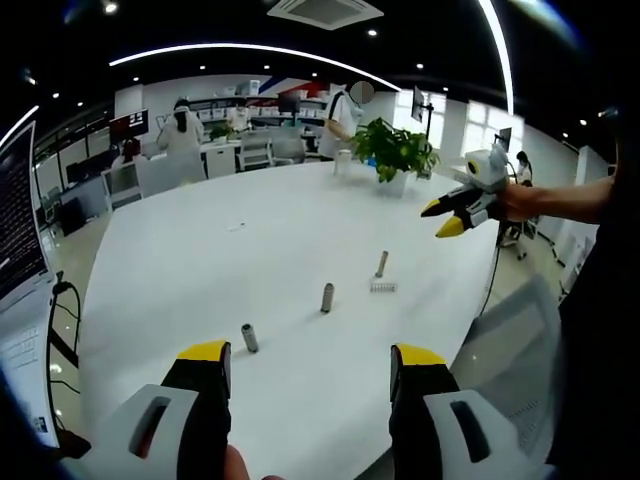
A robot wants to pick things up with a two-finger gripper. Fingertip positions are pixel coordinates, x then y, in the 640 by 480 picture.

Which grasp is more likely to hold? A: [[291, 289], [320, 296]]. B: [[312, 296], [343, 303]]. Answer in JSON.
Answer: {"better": "B", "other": "finger_hits_object"}

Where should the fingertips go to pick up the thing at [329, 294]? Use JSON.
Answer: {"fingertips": [[310, 300], [344, 299]]}

